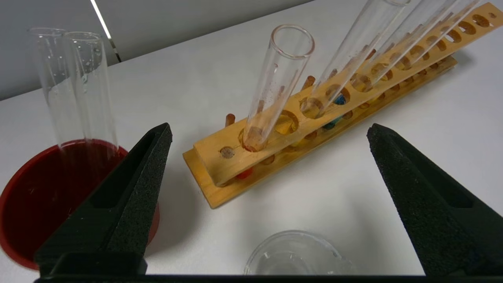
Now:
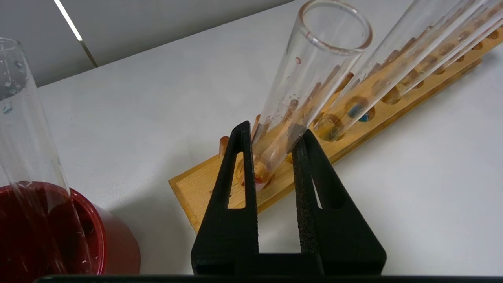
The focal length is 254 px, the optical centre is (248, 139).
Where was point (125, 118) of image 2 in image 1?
[146, 104]
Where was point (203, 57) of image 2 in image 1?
[212, 54]
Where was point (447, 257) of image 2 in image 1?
hidden
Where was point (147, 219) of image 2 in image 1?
[164, 185]
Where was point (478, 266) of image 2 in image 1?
hidden
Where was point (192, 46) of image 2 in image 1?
[202, 45]
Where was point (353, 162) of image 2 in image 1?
[338, 145]
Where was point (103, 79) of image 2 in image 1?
[127, 72]
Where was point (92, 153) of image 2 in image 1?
[118, 131]
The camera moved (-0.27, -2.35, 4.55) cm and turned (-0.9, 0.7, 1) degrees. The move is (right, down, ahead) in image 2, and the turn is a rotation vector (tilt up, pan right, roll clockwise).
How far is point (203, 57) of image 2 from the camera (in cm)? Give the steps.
Same point in image 1: (212, 54)
Lens distortion: small
Without the rotation = (212, 54) rotated by (0.9, -0.7, -1) degrees = (207, 50)
Disparity in y = 50 - 57 = -7 px, too small to triangulate
Depth by eye ~ 30.6 cm
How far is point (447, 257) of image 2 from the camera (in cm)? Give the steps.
Same point in image 1: hidden, so can't triangulate
Depth by eye ~ 22.9 cm
